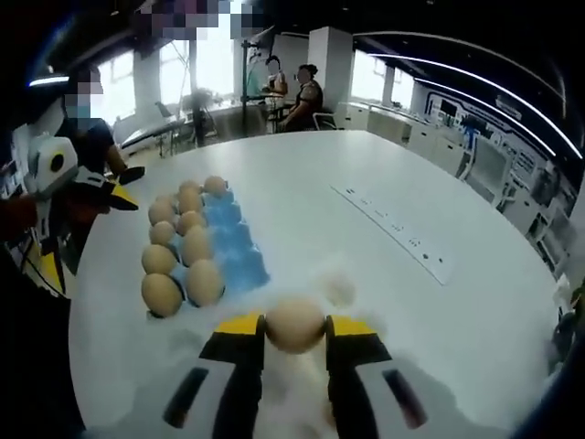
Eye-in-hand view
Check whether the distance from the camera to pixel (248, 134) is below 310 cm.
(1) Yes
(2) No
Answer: (1) Yes
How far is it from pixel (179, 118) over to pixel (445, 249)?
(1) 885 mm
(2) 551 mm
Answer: (1) 885 mm
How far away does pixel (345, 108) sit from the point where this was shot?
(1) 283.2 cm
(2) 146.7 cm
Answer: (1) 283.2 cm
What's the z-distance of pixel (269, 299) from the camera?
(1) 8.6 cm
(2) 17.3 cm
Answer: (2) 17.3 cm
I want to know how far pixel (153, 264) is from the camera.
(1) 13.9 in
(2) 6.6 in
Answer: (2) 6.6 in
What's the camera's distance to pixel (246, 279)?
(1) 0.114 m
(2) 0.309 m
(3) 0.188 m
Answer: (3) 0.188 m
